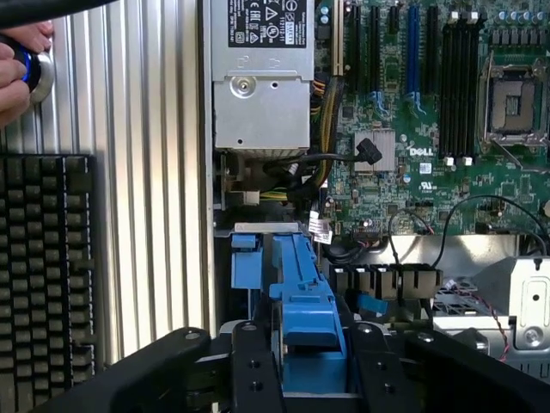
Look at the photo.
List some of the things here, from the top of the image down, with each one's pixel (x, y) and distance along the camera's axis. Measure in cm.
1. metal power supply: [263, 52], 21.8 cm
2. green motherboard: [452, 96], 36.9 cm
3. black power connector: [369, 152], 31.0 cm
4. black keyboard: [47, 348], 37.2 cm

